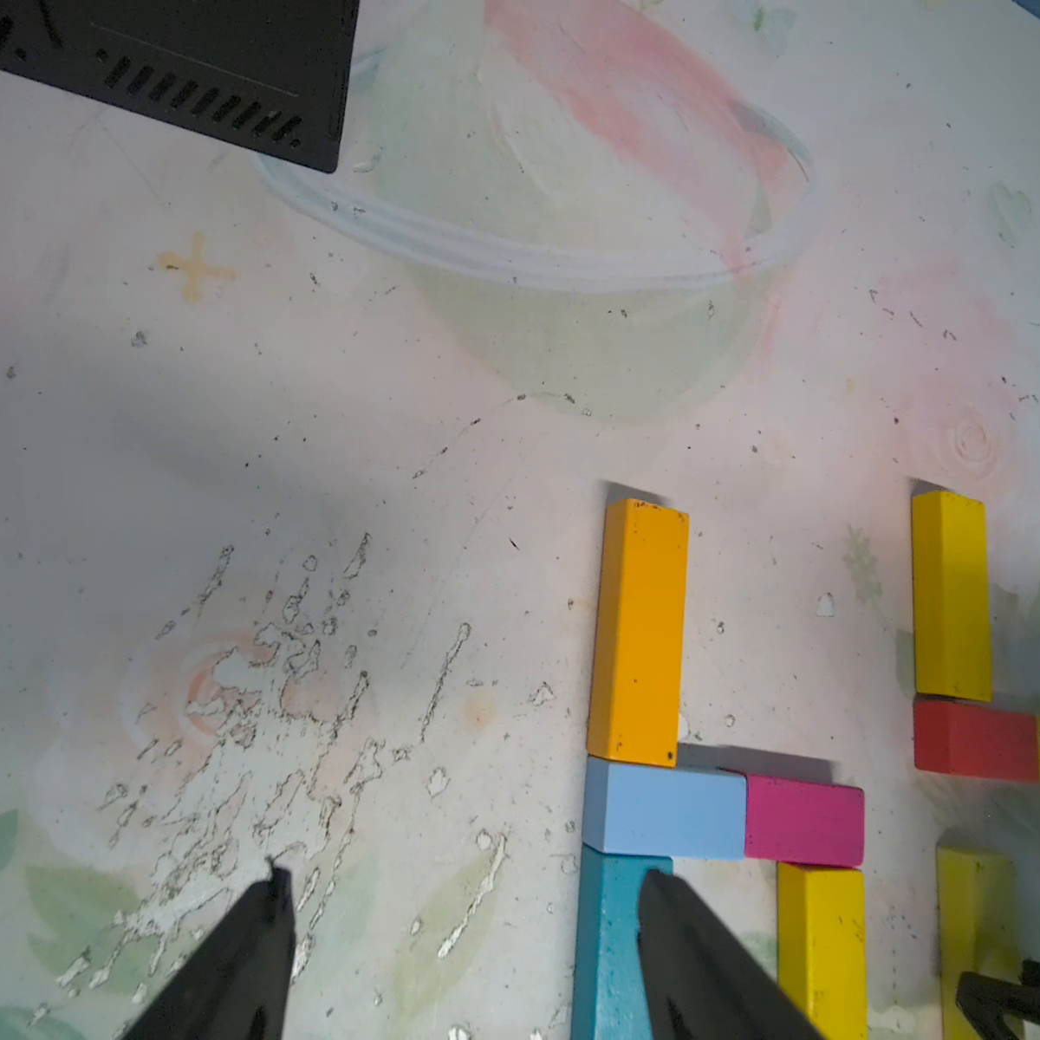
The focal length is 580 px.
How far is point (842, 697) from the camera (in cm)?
25.8
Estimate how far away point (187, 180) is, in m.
0.197
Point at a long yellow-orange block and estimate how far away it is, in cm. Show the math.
Pixel: (948, 517)
Edge pixels: (948, 492), (954, 697)
Apparent span = √((954 - 948)² + (697 - 492)²) = 205 px
True span ≈ 8.9 cm
Depth = focal length · true span / apparent span = 580 · 8.9 / 205 = 25.2 cm
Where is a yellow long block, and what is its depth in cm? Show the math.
Pixel: (631, 709)
Edge pixels: (596, 629), (683, 635)
Apparent span = √((683 - 596)² + (635 - 629)²) = 87 px
True span ≈ 3.2 cm
Depth = focal length · true span / apparent span = 580 · 3.2 / 87 = 21.3 cm
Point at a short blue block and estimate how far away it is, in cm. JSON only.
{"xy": [653, 810], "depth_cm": 20.5}
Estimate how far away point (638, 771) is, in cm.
20.5
